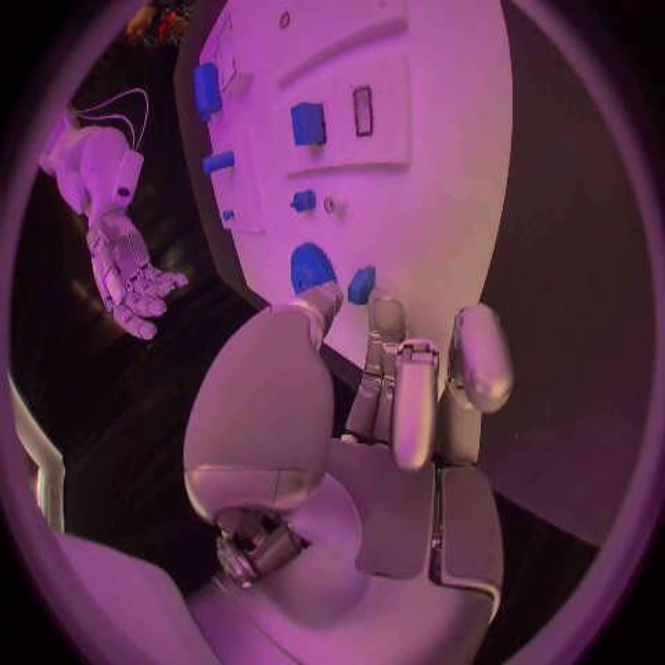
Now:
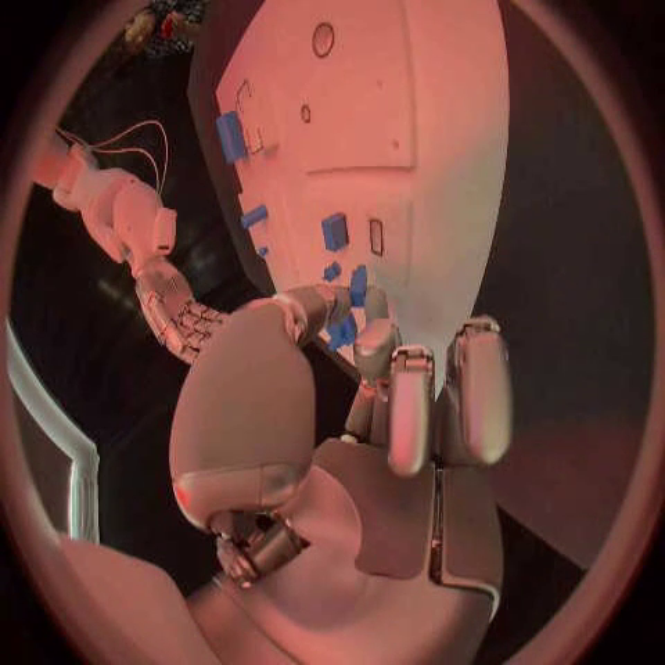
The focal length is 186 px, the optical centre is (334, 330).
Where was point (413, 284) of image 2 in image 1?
[418, 167]
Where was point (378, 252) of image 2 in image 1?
[367, 132]
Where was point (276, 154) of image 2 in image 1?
[250, 89]
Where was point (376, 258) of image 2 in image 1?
[363, 141]
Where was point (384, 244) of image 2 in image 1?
[374, 118]
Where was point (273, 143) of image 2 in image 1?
[247, 73]
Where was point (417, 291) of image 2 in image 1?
[424, 177]
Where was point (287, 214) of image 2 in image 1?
[256, 151]
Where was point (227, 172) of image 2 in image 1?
[201, 142]
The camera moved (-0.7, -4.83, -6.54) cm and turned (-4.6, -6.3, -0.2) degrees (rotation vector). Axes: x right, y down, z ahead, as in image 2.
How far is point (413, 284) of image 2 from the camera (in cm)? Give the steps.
Match in image 1: (418, 167)
Lens distortion: too large to triangulate
Estimated depth ≈ 13.4 cm
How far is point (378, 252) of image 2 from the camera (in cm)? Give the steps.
Match in image 1: (367, 132)
Lens distortion: too large to triangulate
Estimated depth ≈ 13.8 cm
